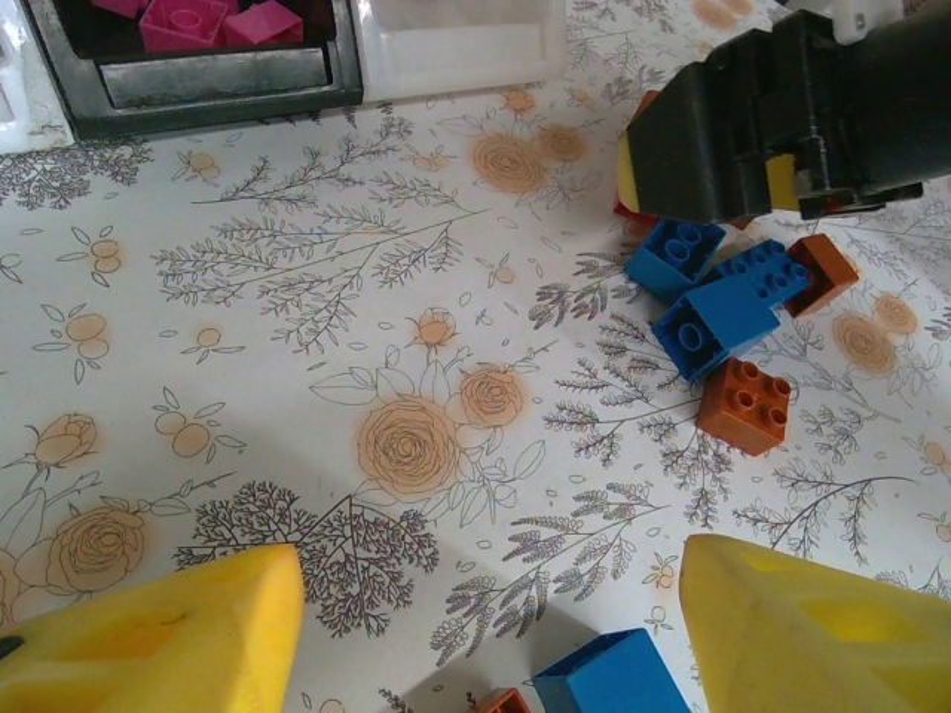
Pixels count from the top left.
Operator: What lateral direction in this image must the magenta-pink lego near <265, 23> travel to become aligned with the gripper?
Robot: Right
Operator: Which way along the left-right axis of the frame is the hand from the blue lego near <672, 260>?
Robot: Left
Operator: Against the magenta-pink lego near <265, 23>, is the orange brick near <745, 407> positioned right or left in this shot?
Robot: Right
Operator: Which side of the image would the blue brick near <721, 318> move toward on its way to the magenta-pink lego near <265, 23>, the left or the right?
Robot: Left
